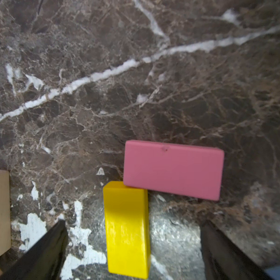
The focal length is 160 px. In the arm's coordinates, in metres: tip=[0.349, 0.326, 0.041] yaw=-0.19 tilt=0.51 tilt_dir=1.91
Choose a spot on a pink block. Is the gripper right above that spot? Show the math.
Pink block: pixel (173, 169)
Going straight down, the gripper lands at: (138, 219)
Gap right in the image ≈ 0.022 m
Gap up in the image ≈ 0.034 m
Image right, in the arm's axes = (cos(yaw), sin(yaw)) = (cos(-0.19), sin(-0.19)) = (0.982, -0.189)
Image up, in the arm's axes = (-sin(yaw), cos(yaw)) = (0.189, 0.982)
Move = gap right · image right + gap up · image up = 0.022 · (0.982, -0.189) + 0.034 · (0.189, 0.982) = (0.028, 0.029) m
Target = tip + move = (0.349, 0.326) + (0.028, 0.029) = (0.377, 0.355) m
Length of the move = √(0.028² + 0.029²) = 0.040 m
Lined up (within 0.02 m)? 0.040 ≥ 0.02, so no
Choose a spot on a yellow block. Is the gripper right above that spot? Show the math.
Yellow block: pixel (127, 230)
Going straight down, the gripper lands at: (138, 219)
Gap right in the image ≈ -0.008 m
Gap up in the image ≈ -0.009 m
Image right, in the arm's axes = (cos(yaw), sin(yaw)) = (cos(-0.19), sin(-0.19)) = (0.982, -0.189)
Image up, in the arm's axes = (-sin(yaw), cos(yaw)) = (0.189, 0.982)
Move = gap right · image right + gap up · image up = -0.008 · (0.982, -0.189) + (-0.009) · (0.189, 0.982) = (-0.010, -0.007) m
Target = tip + move = (0.349, 0.326) + (-0.010, -0.007) = (0.339, 0.319) m
Length of the move = √((-0.010)² + (-0.007)²) = 0.012 m
Lined up (within 0.02 m)? 0.012 < 0.02, so yes
